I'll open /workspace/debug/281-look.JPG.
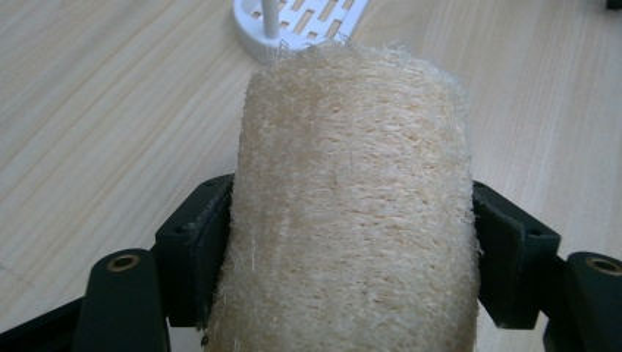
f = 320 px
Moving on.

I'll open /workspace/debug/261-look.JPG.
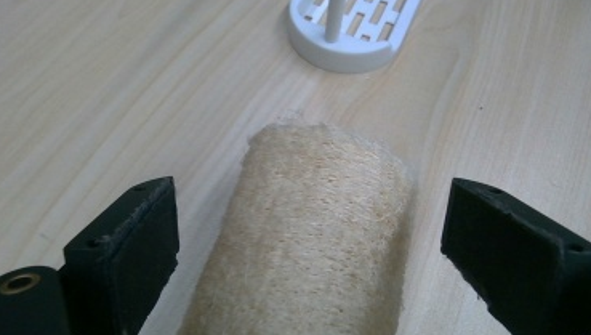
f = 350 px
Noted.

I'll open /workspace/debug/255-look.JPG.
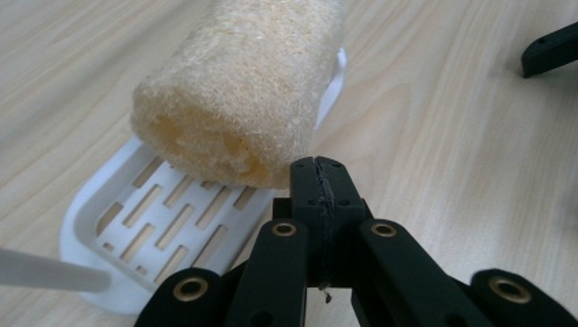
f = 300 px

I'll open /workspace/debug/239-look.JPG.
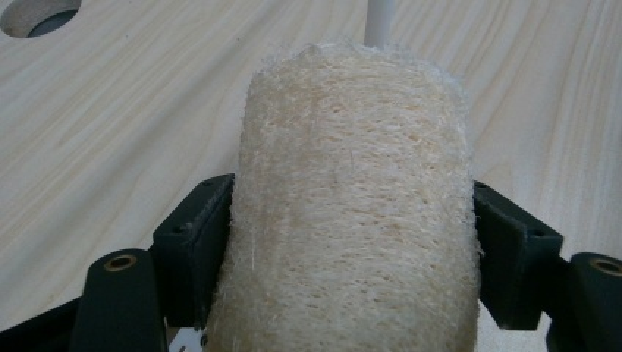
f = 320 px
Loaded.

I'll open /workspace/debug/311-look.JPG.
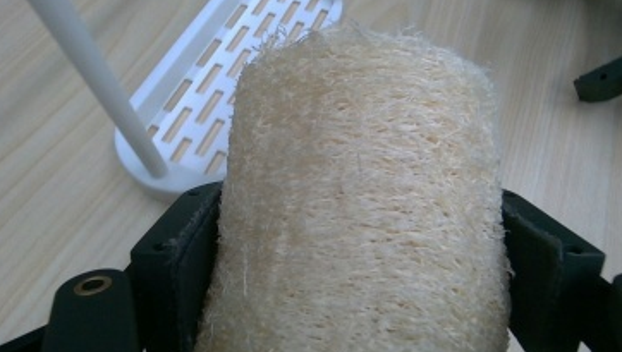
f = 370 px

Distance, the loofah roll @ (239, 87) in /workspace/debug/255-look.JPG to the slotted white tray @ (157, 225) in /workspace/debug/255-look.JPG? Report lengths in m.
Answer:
0.073 metres
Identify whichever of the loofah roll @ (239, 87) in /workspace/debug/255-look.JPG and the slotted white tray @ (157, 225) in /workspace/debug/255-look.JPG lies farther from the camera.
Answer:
The slotted white tray
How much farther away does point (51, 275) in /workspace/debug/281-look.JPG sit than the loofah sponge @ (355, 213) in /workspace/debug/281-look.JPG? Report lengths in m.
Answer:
0.076 metres
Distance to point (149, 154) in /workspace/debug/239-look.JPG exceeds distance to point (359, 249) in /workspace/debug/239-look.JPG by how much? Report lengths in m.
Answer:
0.096 metres
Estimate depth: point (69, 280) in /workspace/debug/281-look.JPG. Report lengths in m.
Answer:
0.130 metres
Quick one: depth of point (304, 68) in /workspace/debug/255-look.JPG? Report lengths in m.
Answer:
0.111 metres
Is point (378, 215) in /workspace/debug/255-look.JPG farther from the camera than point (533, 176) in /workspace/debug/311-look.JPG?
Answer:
No
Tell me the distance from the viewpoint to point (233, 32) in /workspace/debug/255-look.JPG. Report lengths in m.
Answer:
0.106 metres
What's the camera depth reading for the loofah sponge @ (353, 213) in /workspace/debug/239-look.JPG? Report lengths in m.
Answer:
0.056 metres
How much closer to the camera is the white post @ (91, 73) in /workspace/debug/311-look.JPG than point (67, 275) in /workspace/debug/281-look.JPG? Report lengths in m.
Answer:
0.030 metres
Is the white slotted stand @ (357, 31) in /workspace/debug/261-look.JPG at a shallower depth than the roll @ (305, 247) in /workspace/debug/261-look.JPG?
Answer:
No
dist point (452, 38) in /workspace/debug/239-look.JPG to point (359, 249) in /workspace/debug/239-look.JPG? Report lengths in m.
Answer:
0.170 metres
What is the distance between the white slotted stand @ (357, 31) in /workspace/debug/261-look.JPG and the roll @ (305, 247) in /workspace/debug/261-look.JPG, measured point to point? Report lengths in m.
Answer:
0.155 metres
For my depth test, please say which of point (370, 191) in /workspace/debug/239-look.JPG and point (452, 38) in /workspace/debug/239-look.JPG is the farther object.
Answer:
Point (452, 38) in /workspace/debug/239-look.JPG
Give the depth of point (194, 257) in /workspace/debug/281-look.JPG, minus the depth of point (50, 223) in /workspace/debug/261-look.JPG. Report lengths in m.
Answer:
-0.090 metres
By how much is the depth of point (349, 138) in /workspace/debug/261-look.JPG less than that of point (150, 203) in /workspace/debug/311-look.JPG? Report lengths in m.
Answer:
0.059 metres
